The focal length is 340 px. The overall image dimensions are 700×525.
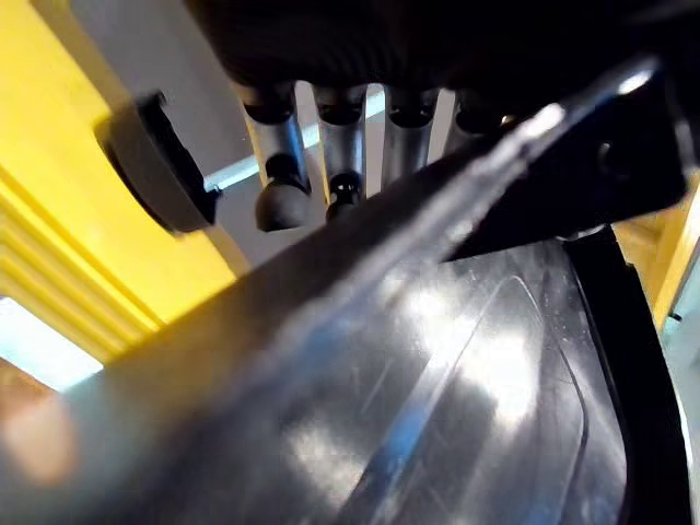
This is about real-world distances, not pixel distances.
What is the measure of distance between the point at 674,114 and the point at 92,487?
0.612 feet

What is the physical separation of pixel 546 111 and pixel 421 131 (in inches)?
1.88

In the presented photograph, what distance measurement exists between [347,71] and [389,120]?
0.041 m

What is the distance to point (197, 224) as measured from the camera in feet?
1.489

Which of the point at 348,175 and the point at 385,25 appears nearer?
the point at 385,25

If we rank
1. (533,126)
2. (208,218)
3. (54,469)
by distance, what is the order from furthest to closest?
(208,218), (533,126), (54,469)

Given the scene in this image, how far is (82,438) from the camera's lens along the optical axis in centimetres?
8.1

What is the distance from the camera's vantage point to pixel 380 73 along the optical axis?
10.3 centimetres

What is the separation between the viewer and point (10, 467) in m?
0.076

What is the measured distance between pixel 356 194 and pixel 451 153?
46mm

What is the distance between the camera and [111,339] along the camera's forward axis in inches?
14.24

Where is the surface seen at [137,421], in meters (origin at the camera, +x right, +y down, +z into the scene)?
(-0.056, 0.036, 0.087)

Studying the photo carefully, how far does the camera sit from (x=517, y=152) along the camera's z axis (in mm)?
110

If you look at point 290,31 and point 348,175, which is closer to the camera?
point 290,31

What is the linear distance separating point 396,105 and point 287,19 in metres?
0.052

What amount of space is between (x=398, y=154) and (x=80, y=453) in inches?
5.83

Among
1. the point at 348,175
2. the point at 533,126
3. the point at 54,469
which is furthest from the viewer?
the point at 348,175

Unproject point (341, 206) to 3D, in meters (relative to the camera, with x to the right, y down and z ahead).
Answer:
(-0.007, -0.035, 0.156)

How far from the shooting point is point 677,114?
0.332 feet

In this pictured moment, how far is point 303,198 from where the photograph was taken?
0.132 m

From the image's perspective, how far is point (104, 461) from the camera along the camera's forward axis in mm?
81

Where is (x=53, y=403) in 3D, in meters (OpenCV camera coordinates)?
(-0.078, 0.031, 0.087)
